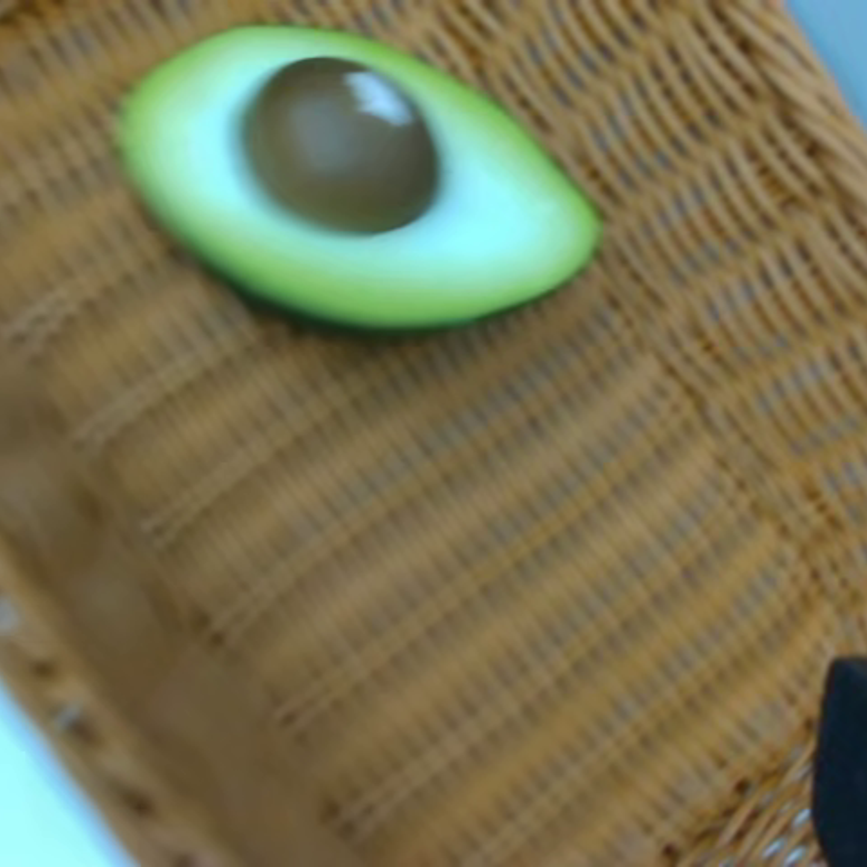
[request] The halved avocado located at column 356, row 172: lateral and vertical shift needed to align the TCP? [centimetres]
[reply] 0.7 cm to the left / 4.4 cm up
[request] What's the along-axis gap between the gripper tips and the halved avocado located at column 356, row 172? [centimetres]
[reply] 9.8 cm
